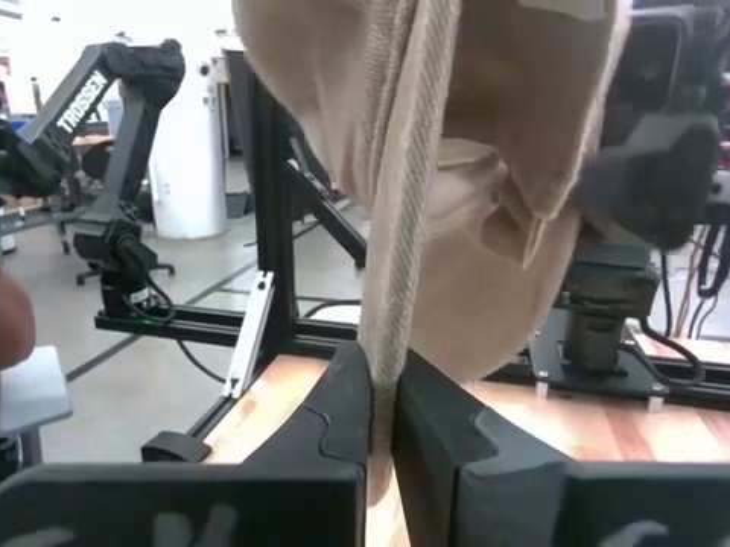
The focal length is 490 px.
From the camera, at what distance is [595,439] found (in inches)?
18.31

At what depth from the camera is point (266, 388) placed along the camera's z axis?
1.763ft

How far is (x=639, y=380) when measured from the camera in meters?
0.53

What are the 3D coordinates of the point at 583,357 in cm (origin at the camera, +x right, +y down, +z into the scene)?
(23.0, 9.0, 53.9)

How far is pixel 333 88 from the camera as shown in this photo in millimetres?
107

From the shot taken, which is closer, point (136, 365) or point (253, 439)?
point (253, 439)

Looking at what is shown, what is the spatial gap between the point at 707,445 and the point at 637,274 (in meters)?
0.16

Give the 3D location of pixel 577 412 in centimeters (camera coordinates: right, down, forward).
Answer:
(21.1, 13.9, 50.7)

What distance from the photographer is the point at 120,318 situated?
2.200 feet

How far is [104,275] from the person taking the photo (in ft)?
2.12

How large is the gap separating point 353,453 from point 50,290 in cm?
380.4

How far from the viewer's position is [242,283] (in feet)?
11.04

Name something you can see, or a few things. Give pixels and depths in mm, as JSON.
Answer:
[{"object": "cap", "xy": [385, 328], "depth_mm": 88}]

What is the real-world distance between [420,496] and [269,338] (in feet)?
1.79

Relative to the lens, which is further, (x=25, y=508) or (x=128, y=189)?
(x=128, y=189)

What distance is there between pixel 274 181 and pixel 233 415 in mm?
255

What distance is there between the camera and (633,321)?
63.0 centimetres
